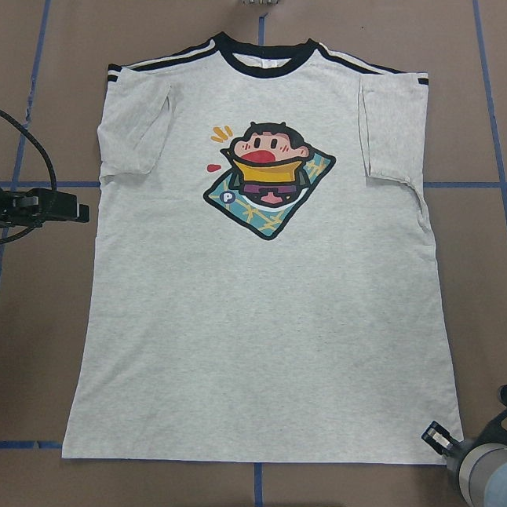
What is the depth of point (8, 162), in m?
0.904
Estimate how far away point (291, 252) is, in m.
0.855
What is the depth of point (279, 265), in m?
0.850
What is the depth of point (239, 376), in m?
0.789
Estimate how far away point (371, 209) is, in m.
0.885
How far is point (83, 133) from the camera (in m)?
0.931
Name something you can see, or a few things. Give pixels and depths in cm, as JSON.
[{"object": "grey cartoon print t-shirt", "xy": [262, 282], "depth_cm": 83.9}]
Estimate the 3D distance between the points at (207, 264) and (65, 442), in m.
0.318
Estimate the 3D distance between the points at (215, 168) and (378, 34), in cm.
40.9
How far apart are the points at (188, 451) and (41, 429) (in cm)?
20.8
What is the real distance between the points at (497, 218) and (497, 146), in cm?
13.5
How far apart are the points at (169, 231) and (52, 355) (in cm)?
25.0
